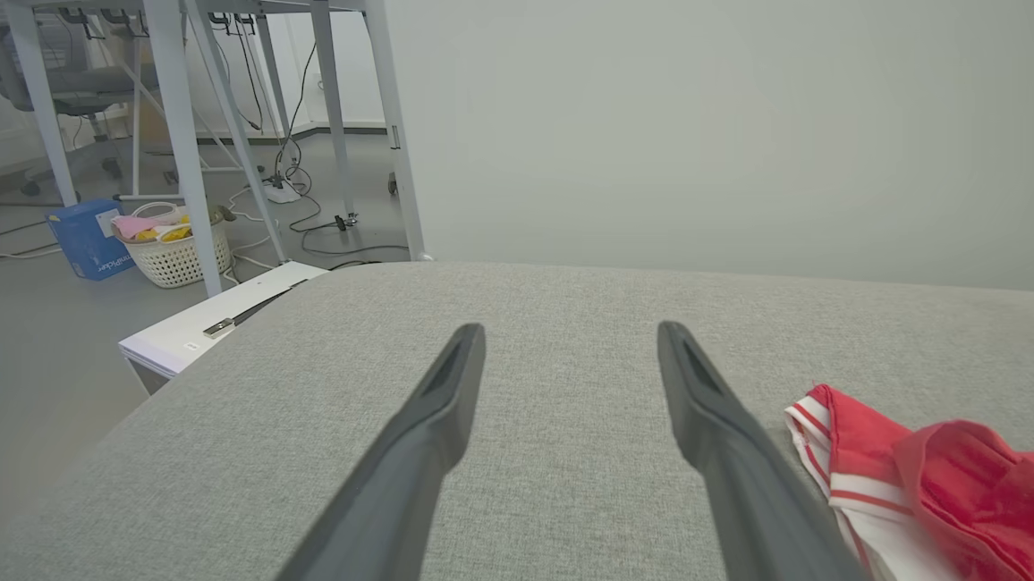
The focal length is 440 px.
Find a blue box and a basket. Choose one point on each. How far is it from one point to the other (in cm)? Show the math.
Blue box: at (98, 256), depth ≈ 130.3 cm
Basket: at (165, 260), depth ≈ 122.8 cm
Difference across the image ≈ 30.4 cm
Depth difference = 130.3 - 122.8 = 7.5 cm
Total distance = sqrt(difference across the image^2 + depth difference^2) = sqrt(30.4^2 + 7.5^2) = 31.3 cm
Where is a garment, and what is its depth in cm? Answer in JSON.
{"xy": [1016, 512], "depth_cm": 17.2}
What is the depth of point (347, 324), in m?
0.377
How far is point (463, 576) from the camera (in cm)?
19.7
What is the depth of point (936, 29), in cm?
47.9
